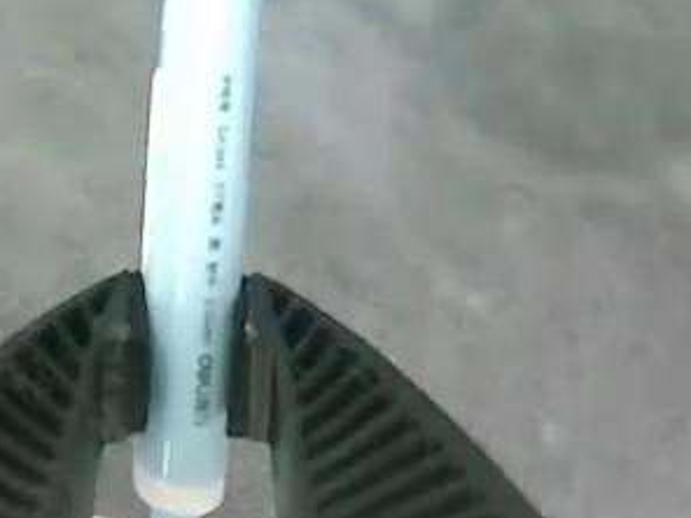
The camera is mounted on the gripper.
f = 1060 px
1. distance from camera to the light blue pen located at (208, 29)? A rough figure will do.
0.12 meters
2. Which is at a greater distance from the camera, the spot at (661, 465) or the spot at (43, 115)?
The spot at (661, 465)
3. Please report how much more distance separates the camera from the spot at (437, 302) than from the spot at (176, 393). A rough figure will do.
0.12 meters
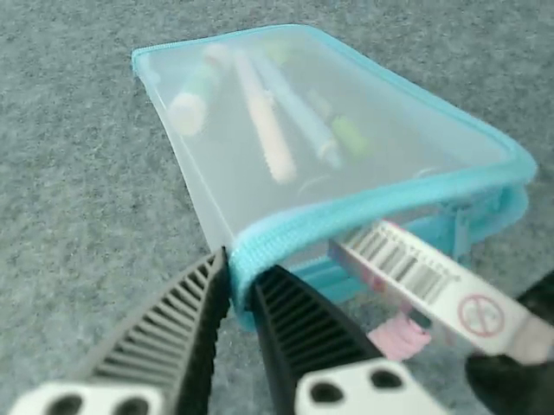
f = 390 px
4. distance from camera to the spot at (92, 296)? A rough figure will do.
0.19 meters
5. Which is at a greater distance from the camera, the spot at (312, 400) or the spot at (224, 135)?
The spot at (224, 135)
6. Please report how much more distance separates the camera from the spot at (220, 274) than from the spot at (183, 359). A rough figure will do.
0.03 meters
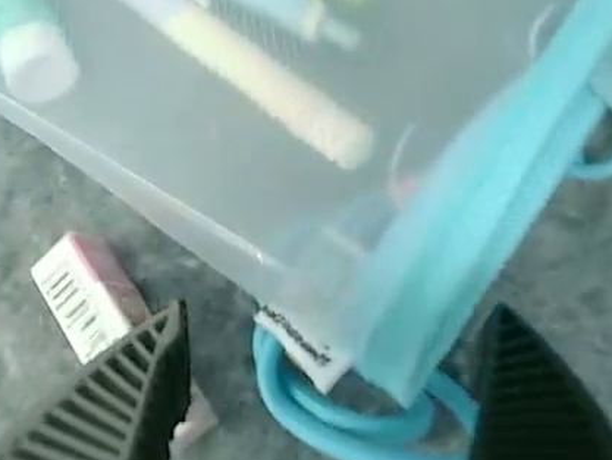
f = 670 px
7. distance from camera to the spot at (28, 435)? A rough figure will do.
0.09 meters
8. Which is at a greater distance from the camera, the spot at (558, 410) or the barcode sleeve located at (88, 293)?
The barcode sleeve located at (88, 293)
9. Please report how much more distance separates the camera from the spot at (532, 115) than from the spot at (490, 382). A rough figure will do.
0.03 meters
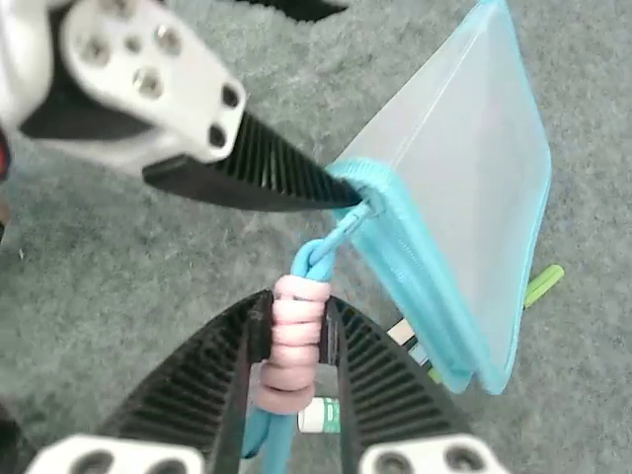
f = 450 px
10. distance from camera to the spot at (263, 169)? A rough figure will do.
0.13 meters
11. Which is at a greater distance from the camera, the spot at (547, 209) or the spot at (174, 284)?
The spot at (547, 209)
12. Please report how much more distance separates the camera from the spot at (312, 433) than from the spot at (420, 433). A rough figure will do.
0.20 meters
